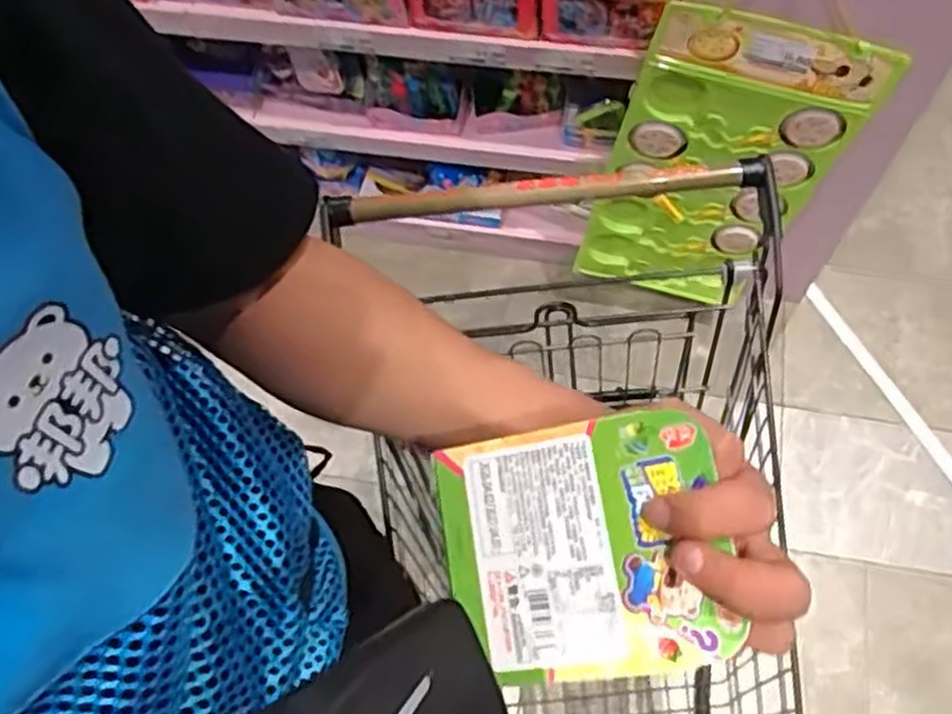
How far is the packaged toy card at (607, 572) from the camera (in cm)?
31.5
